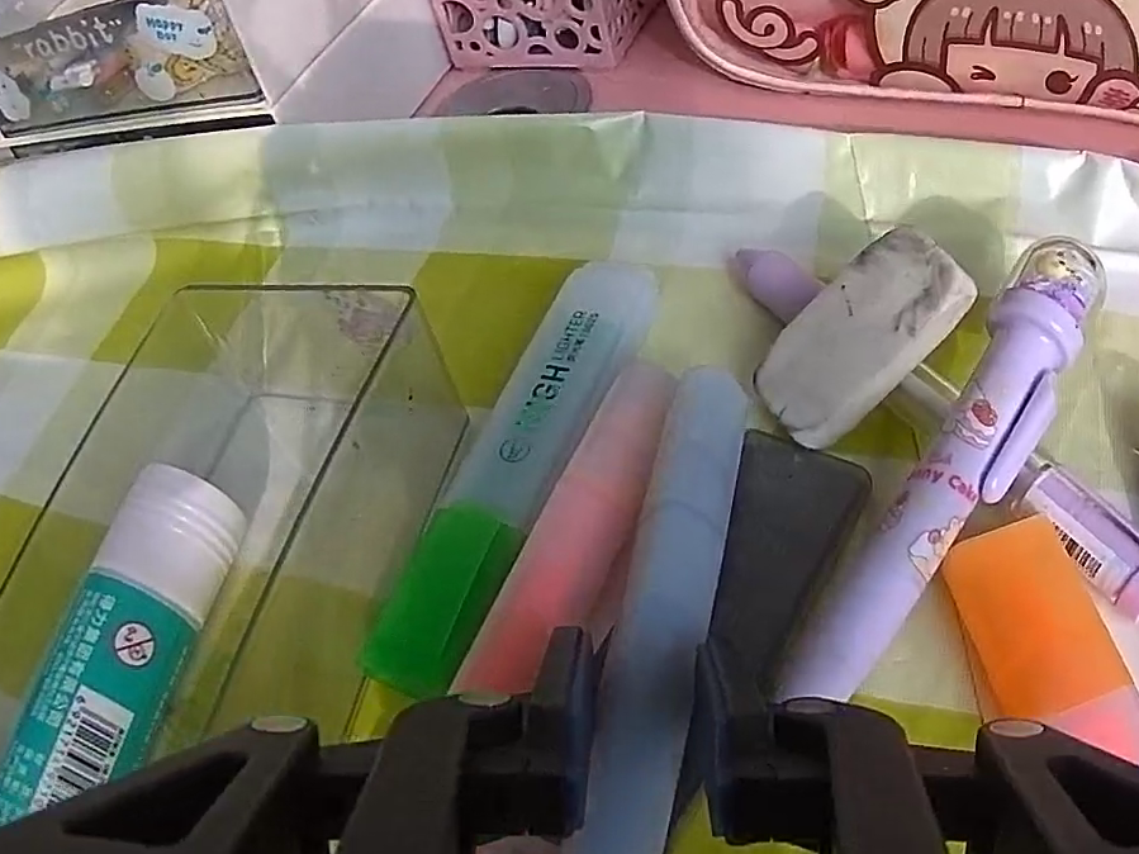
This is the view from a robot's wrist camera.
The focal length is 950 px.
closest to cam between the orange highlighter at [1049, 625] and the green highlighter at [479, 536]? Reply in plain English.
Going with the orange highlighter.

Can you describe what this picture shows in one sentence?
A black two-fingered gripper hovers over stationery scattered on a green and white checkered cloth, with pink and decorated items behind it.

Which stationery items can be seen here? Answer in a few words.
Highlighters, pens, glue stick, eraser

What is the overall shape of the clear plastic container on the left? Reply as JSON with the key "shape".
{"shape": "rectangular box"}

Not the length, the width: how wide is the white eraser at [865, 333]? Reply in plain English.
My estimate is 0.026 meters.

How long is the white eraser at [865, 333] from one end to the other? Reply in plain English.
0.050 meters end to end.

